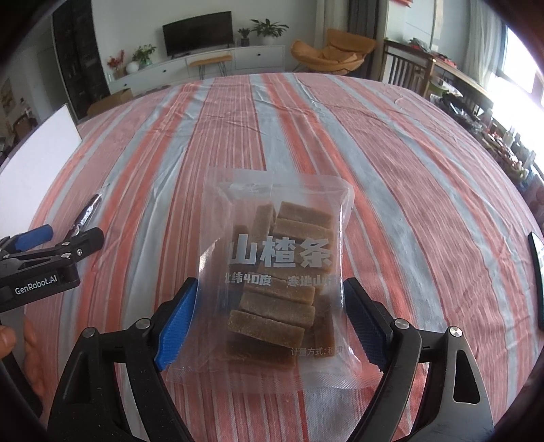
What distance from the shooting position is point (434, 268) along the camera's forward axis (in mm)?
132

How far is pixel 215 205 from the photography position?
0.544 feet

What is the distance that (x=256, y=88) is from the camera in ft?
1.182

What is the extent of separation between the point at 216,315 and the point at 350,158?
0.203 metres

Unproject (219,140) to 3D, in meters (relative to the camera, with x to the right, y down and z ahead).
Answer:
(-0.061, -0.099, 0.234)

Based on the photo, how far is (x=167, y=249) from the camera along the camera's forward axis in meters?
0.146

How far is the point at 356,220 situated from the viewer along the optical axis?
0.533 feet

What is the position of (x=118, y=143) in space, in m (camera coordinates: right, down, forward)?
(-0.247, -0.130, 0.258)

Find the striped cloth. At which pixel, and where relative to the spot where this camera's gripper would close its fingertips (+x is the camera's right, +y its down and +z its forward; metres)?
(391,170), offset (0.138, -0.097, 0.077)

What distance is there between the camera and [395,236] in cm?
15.3

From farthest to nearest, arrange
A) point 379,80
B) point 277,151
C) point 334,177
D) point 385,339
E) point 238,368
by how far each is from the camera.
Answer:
1. point 379,80
2. point 277,151
3. point 334,177
4. point 238,368
5. point 385,339

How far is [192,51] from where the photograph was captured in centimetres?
194.5

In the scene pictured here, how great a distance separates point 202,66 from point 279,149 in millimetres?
2784

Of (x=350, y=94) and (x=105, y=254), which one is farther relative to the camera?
(x=350, y=94)

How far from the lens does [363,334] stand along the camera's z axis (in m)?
0.080

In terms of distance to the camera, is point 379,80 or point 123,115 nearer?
point 123,115

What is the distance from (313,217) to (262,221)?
0.034 metres

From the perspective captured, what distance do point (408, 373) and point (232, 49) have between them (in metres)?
2.971
